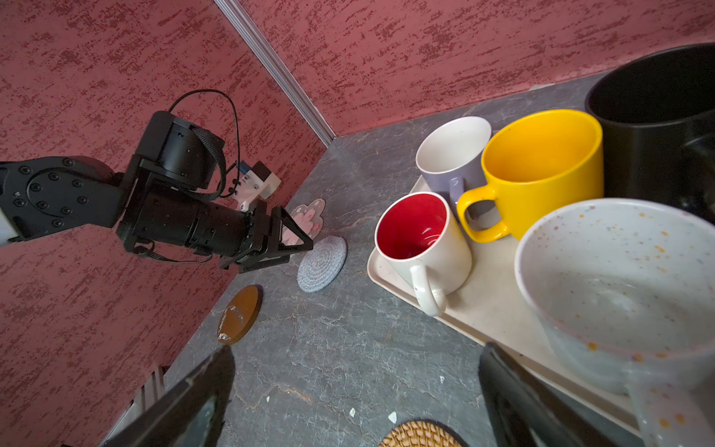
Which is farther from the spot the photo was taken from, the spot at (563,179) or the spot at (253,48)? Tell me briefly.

That's the spot at (253,48).

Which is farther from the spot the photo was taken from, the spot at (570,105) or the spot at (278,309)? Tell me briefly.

That's the spot at (278,309).

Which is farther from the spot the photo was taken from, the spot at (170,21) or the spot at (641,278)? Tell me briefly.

That's the spot at (170,21).

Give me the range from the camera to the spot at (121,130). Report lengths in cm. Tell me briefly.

Roughly 51.5 centimeters.

